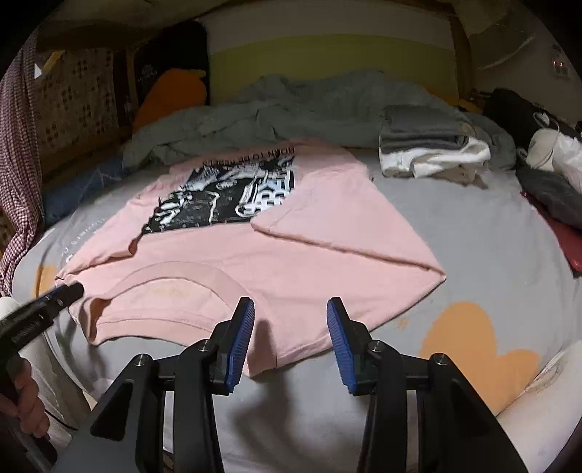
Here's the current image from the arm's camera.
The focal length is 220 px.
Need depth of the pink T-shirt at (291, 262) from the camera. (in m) 0.182
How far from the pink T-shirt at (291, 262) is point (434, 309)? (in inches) 4.6
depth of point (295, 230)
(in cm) 20.9
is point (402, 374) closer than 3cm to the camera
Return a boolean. false
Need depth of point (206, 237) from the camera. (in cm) 22.4
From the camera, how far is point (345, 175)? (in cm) 29.1
